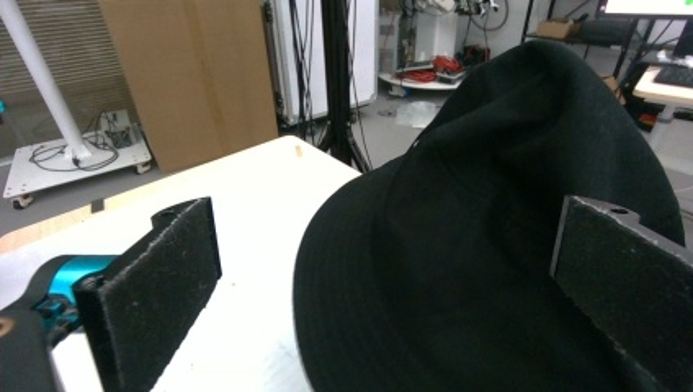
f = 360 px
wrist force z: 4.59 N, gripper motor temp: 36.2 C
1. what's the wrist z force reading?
4.59 N
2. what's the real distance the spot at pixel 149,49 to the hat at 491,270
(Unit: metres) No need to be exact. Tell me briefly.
Around 1.98 meters.
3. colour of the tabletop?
white
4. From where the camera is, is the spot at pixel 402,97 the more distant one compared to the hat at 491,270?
Yes.
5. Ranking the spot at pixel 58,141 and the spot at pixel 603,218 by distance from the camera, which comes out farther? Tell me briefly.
Probably the spot at pixel 58,141.
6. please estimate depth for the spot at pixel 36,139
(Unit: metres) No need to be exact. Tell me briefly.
Roughly 2.28 meters.
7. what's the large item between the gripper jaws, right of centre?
It's a bucket hat.
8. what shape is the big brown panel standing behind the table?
It's a flat, upright rectangle.
